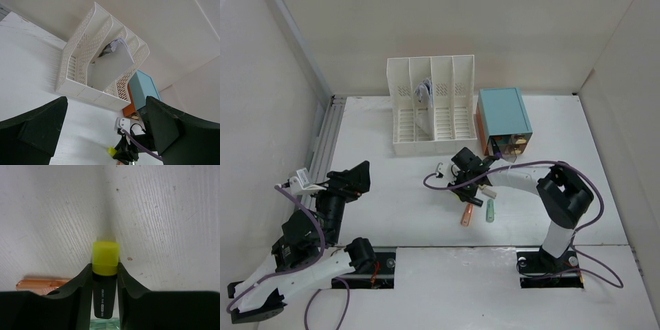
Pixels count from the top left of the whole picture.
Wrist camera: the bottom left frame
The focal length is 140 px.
Prompt: How far is the spot at (28, 193) from where the picture was taken in m? Roughly is fine.
Response: Approx. 0.12 m

Prompt: The highlighter at pixel (105, 258): less than 0.3 m from camera? Return a boolean.
Response: True

Prompt: How much distance separates the camera from the spot at (73, 235) in m? Roughly is fine.
Response: Approx. 0.14 m

Prompt: Give me the depth of the spot at (85, 208). (Unit: m) Roughly is fine.
Response: Approx. 0.12 m

Prompt: So how far is the highlighter at pixel (105, 258) from the spot at (73, 235) in m? Roughly is fine.
Response: Approx. 0.04 m

Prompt: Which is the closer of the two, the spot at (50, 280) or the spot at (148, 236)?
Response: The spot at (148, 236)

Prompt: Need depth of the spot at (65, 213) from the camera. (Unit: m) Roughly is fine.
Response: Approx. 0.13 m

